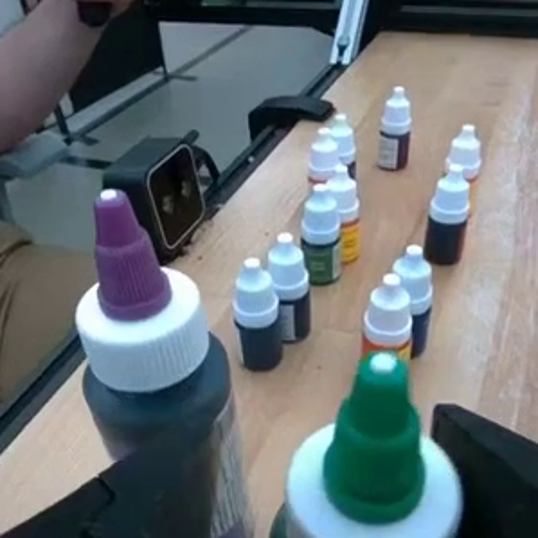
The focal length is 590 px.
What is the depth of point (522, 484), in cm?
7.3
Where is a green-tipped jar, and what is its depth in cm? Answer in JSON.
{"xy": [373, 513], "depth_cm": 8.7}
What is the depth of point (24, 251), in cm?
74.5
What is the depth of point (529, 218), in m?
0.317
